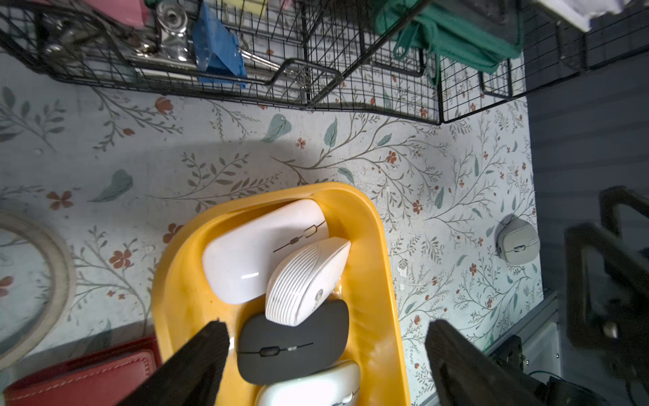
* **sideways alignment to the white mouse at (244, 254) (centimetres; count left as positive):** 6.1
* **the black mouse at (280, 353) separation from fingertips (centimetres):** 11.9
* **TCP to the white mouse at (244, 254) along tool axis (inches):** 3.1
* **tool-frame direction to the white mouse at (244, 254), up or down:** down
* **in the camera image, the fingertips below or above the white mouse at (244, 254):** below
